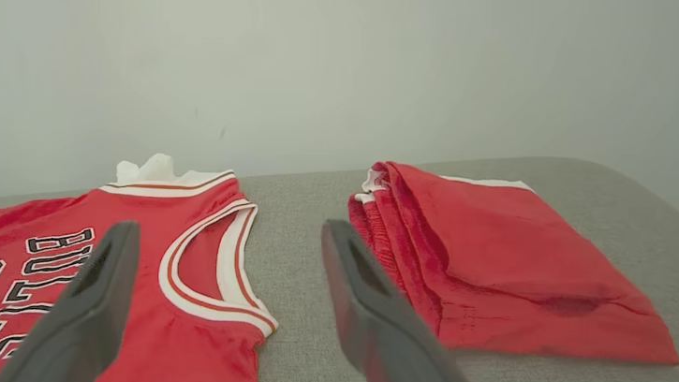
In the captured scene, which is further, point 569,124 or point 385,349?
point 569,124

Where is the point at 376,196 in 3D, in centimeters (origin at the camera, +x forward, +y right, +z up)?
(33.1, 2.5, -0.3)

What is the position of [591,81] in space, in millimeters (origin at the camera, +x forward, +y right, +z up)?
(640, 311, 138)

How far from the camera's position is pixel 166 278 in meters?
0.312

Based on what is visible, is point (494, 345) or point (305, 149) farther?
point (305, 149)

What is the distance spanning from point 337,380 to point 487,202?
0.557 ft

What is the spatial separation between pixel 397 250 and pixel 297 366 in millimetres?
95

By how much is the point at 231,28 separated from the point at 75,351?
54.0 cm

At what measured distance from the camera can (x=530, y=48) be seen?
60.8cm

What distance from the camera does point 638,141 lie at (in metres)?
0.688

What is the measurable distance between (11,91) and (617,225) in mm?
697

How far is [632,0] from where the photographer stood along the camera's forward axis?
23.50 inches

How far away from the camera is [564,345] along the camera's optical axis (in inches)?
10.96

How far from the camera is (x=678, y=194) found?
73.7 cm

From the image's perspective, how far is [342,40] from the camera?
57.4 centimetres

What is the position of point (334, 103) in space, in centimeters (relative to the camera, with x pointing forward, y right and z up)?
(61.2, -0.7, 11.5)

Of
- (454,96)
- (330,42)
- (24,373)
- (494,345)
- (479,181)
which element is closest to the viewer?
(24,373)

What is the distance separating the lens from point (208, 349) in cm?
26.2

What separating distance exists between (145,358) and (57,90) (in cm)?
46.5

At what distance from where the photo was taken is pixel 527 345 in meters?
0.277

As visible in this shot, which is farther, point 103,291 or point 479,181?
point 479,181

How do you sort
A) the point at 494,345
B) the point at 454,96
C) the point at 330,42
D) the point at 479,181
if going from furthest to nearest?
the point at 454,96, the point at 330,42, the point at 479,181, the point at 494,345

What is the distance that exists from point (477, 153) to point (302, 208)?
0.338 m
